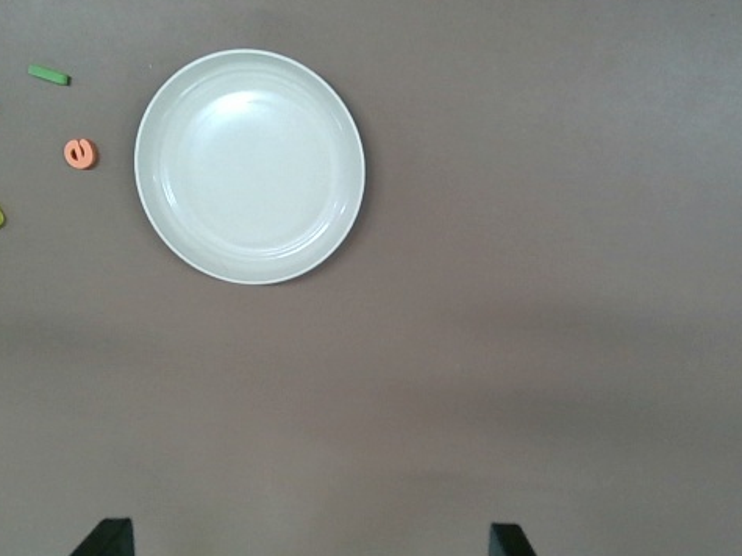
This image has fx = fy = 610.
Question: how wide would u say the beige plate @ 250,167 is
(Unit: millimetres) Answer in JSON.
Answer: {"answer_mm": 201}

